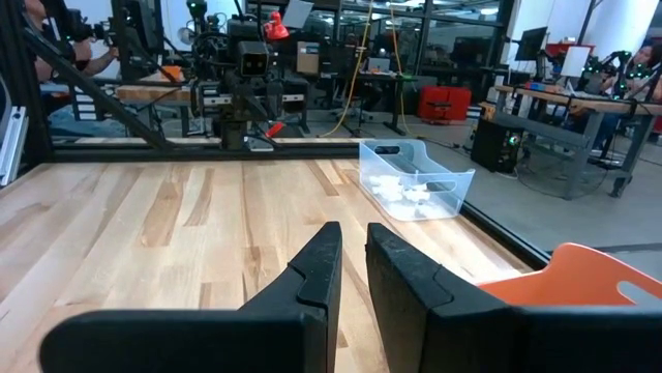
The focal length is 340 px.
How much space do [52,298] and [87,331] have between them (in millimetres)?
388

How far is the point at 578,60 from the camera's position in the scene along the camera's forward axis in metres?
2.94

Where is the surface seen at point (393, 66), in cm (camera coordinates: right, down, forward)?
(87.9, -159.3, 450.9)

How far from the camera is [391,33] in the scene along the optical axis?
4.31 meters

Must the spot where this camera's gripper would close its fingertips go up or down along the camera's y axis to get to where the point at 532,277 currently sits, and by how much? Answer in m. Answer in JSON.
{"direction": "down", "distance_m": 0.072}

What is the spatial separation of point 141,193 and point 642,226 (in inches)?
135.55

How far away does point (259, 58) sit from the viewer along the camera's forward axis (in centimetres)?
53.9

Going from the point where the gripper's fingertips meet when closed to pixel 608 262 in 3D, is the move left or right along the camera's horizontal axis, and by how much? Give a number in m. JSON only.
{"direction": "right", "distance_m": 0.253}

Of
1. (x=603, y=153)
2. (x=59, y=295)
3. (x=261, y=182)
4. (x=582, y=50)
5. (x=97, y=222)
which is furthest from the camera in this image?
(x=603, y=153)

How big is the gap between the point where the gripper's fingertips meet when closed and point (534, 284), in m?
0.31

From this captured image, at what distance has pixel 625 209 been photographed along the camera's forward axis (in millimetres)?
2874

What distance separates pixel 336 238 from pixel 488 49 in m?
5.63

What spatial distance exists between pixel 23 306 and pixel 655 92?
13.352 feet

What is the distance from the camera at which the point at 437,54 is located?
4733 mm

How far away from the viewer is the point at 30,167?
61.9cm

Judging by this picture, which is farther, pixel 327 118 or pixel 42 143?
pixel 327 118

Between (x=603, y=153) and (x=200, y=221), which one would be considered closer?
(x=200, y=221)

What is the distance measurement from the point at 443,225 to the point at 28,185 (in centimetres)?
67.1

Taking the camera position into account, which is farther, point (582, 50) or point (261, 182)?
point (582, 50)

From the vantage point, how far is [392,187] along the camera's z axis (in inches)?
21.07

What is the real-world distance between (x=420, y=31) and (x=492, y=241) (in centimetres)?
468.7

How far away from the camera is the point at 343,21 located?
13.365ft

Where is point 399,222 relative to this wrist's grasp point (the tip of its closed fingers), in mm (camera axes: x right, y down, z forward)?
(101, 38, 416)

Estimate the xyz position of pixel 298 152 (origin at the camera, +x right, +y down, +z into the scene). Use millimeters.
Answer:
(-68, -75, 775)

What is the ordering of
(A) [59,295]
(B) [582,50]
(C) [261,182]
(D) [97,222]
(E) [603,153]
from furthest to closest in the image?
(E) [603,153] > (B) [582,50] > (C) [261,182] > (D) [97,222] > (A) [59,295]

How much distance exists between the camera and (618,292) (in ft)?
1.00

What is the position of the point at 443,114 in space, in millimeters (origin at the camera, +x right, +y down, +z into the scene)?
(1781, -1100, 5195)
